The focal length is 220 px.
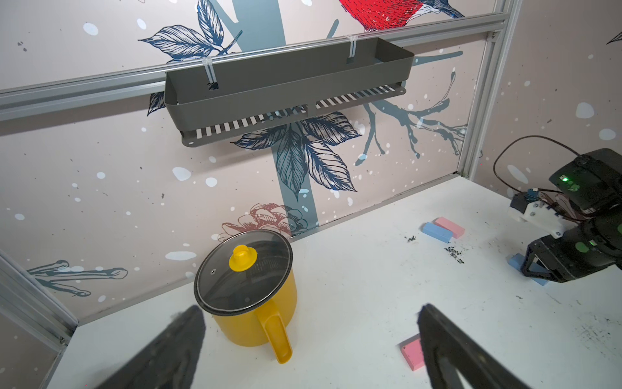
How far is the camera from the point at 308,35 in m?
0.453

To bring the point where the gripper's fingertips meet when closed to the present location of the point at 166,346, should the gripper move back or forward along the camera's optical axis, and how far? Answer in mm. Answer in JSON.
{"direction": "back", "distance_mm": 24}

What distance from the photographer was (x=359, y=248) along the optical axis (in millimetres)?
548

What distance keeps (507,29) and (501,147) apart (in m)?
0.295

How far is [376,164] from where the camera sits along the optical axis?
658 millimetres

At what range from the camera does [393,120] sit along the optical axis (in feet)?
2.021

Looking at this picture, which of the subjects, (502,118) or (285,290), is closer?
(285,290)

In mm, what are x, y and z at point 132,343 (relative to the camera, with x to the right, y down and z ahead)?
(-347, 283, 429)

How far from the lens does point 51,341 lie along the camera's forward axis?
0.471 meters

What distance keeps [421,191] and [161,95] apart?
73.5 cm

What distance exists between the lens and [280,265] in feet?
1.236

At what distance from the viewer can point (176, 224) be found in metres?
0.510

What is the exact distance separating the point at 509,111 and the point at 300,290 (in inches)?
28.88

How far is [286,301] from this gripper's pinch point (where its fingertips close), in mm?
319

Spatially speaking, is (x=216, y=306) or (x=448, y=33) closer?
(x=216, y=306)

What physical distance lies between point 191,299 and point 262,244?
0.230 m

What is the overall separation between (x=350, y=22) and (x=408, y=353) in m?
0.596

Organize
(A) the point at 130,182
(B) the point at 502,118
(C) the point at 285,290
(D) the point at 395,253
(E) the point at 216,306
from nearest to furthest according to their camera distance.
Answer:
(E) the point at 216,306 → (C) the point at 285,290 → (A) the point at 130,182 → (D) the point at 395,253 → (B) the point at 502,118

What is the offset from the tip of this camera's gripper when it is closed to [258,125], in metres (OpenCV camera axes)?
(-0.080, -0.144, 0.245)

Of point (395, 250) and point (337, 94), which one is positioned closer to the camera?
point (337, 94)

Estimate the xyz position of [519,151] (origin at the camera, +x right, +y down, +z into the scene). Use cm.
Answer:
(60.1, -10.3, 62.5)

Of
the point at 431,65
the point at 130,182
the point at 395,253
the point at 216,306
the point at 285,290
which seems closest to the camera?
the point at 216,306

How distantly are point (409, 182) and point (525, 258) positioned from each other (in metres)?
0.362

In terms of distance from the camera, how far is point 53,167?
0.385 meters

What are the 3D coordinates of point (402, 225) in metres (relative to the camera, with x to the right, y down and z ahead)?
(0.253, 0.090, 0.593)

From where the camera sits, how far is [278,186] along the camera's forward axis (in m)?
0.570

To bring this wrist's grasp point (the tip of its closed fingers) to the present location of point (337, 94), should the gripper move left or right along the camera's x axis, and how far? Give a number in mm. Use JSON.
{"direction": "right", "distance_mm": 45}
